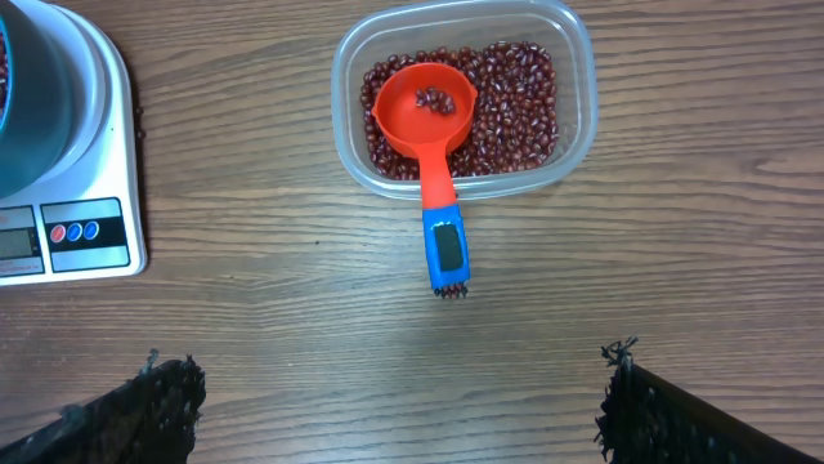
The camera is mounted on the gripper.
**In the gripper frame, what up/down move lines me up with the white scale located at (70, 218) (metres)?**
Go 0.057 m down.

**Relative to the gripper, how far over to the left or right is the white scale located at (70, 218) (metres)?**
Should be 0.269 m to the left.

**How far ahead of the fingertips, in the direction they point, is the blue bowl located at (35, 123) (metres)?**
I'd say 0.195 m.

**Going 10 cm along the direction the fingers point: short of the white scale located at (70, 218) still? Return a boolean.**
true

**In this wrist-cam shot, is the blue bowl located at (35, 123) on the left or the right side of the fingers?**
Easy: left.

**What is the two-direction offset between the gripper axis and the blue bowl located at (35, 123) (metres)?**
Shift 0.239 m to the left and 0.023 m up.

